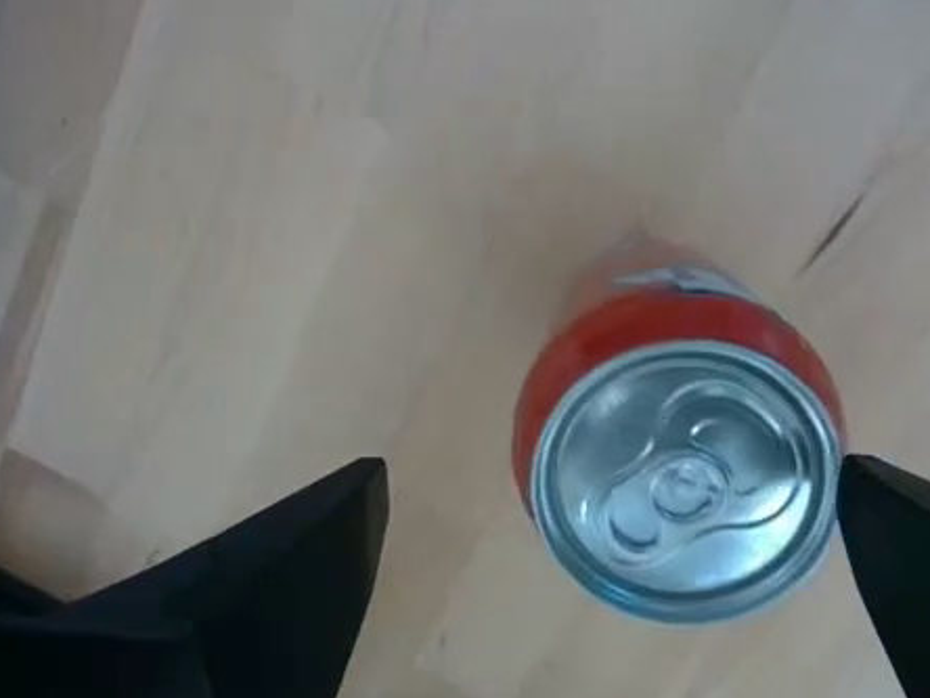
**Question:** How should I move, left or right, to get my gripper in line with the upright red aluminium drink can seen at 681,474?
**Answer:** Confirmed: right.

